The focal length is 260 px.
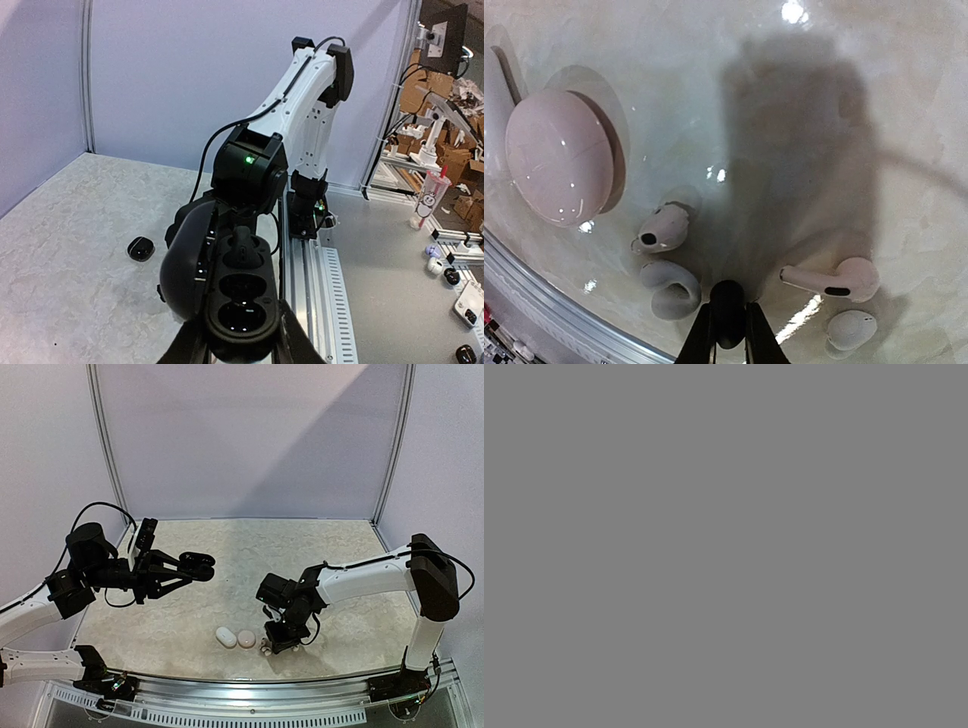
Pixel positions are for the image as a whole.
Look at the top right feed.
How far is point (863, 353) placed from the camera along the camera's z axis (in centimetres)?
9.8

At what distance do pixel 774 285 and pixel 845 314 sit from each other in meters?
0.03

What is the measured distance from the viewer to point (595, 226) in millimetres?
101

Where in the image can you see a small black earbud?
(727, 307)

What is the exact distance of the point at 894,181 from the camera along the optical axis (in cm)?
6.3

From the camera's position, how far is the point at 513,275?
170 millimetres

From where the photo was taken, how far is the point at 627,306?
123 mm

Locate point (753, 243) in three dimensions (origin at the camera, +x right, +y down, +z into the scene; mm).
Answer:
(8, 21, 84)

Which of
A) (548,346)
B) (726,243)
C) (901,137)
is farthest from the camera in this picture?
(548,346)

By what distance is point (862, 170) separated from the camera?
6.5 cm

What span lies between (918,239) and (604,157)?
0.10 meters

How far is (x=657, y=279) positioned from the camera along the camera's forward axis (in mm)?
92

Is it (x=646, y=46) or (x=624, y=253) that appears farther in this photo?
(x=624, y=253)

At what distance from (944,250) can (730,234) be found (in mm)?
79

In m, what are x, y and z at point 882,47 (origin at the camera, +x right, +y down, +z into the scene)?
(0.038, -0.033, 0.050)

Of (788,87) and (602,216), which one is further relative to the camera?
(602,216)

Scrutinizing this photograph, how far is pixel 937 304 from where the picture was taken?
77 mm

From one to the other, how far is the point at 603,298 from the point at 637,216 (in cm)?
7.6
